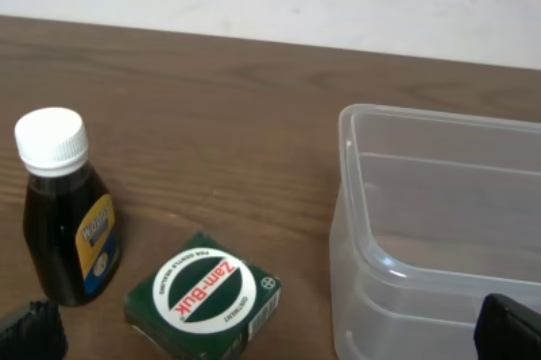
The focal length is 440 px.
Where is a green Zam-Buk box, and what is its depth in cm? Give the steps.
Location: (205, 304)
Endpoints: (164, 349), (237, 257)
Size in pixels = √((237 - 164)² + (349 - 257)²) = 117 px
True size ≈ 6.3 cm
Distance = focal length × true size / size in pixels = 440 × 6.3 / 117 = 23.7 cm
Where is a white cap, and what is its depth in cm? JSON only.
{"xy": [51, 142], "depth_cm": 19.7}
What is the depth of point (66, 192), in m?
0.21
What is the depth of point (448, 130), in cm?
28.1
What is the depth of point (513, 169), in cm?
29.5
